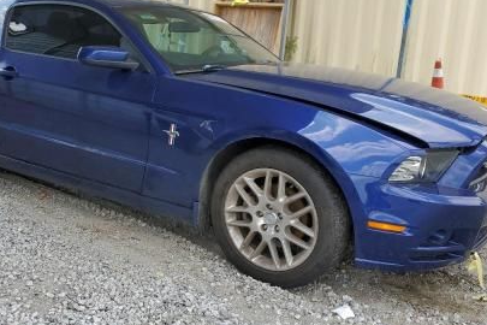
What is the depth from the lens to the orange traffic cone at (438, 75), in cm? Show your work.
Edges: (439, 59), (437, 88)
Actual size parallel to the image plane ≈ 29.6 cm
Size in the image = sqrt((439 - 437)^2 + (88 - 59)^2) = 29 px
Focal length ≈ 620 px
Distance from the camera = focal length * actual size / size in the image = 620 * 29.6 / 29 = 632.8 cm
